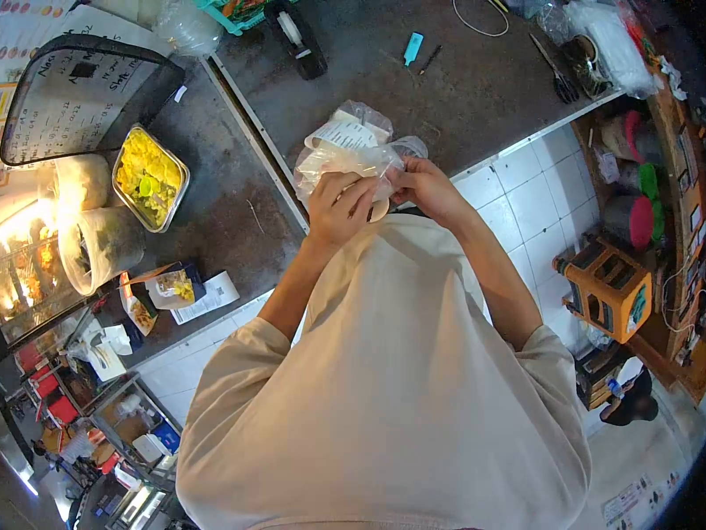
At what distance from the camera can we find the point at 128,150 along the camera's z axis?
494 millimetres

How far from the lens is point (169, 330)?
0.727 metres

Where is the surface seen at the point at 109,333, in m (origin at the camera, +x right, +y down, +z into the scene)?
(-0.974, 0.286, 0.742)

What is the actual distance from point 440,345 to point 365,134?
13.31 inches

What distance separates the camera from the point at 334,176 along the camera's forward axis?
323mm

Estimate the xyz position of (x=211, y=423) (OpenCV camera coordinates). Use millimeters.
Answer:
(-143, 169, 221)

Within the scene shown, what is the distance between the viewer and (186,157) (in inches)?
21.82

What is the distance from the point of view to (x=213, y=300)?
2.173 ft

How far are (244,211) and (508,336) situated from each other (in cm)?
58.4

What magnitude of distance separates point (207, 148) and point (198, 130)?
6.0cm

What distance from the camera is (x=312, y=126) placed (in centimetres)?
53.3

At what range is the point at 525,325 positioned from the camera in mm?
326

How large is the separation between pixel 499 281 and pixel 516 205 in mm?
1212

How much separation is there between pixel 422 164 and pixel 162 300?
2.460 feet

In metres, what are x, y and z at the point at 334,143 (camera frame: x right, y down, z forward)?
(-0.025, -0.182, 0.380)

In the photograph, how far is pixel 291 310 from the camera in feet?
1.330

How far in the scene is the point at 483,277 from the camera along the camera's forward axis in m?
0.351
